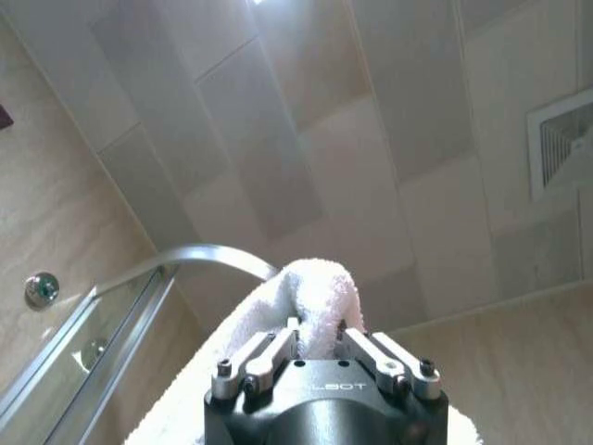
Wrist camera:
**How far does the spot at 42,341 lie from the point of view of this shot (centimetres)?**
about 108.0 cm

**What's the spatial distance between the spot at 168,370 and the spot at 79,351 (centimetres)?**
about 43.2 cm

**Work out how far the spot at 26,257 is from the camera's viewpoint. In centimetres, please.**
about 110.6 cm

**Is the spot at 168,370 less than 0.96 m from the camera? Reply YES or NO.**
NO

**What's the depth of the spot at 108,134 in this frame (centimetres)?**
about 136.6 cm

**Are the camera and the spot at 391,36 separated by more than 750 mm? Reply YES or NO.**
YES

